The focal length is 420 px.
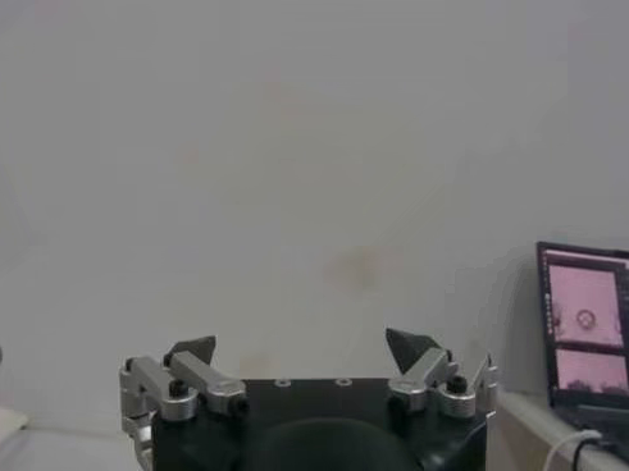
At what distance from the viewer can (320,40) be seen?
2.360 ft

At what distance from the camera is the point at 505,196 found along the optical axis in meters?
0.76

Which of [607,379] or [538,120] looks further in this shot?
[538,120]

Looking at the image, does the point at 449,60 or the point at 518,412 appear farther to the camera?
the point at 449,60

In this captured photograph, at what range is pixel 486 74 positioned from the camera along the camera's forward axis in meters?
0.75

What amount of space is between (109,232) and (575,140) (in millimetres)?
821

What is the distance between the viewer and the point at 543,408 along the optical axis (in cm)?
64.4

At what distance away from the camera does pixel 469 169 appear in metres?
0.75

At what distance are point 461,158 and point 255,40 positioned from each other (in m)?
0.40

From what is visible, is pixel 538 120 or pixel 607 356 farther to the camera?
pixel 538 120

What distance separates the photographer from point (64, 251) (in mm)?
665

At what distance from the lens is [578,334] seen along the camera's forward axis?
0.67 m

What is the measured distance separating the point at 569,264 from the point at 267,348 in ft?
1.69

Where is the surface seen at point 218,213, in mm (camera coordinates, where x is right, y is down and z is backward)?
(-162, -37, -699)

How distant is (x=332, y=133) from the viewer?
72.3 cm

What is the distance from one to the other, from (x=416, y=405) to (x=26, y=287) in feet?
2.35

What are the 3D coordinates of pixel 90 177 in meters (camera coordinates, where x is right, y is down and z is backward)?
(-0.372, -0.097, -0.673)

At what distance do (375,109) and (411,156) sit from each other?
0.10 metres

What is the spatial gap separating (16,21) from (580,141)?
0.98m

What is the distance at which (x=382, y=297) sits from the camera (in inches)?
28.76

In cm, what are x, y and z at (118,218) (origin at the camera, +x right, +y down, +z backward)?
(-32.6, -2.9, -67.8)
